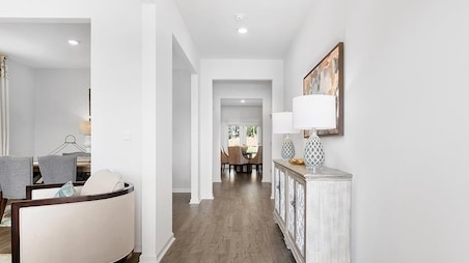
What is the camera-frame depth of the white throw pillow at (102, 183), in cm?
237.3
